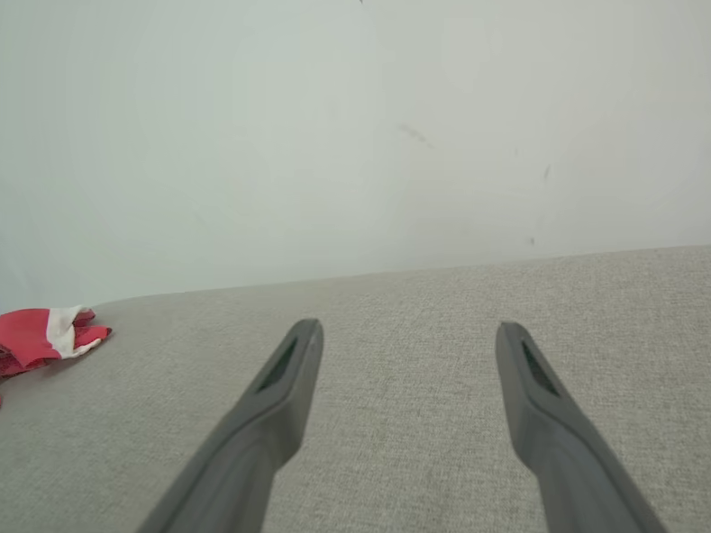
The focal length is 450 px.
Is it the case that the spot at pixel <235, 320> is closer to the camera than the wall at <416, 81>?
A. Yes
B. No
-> A
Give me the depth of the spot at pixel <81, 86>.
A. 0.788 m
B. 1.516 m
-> A
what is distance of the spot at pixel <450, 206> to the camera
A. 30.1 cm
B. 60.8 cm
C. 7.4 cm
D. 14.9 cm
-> B
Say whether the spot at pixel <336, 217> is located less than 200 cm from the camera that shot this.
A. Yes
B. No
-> A
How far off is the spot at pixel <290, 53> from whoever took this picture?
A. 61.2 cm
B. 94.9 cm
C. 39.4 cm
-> A
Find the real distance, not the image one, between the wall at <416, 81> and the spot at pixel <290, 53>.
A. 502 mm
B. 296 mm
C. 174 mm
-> C
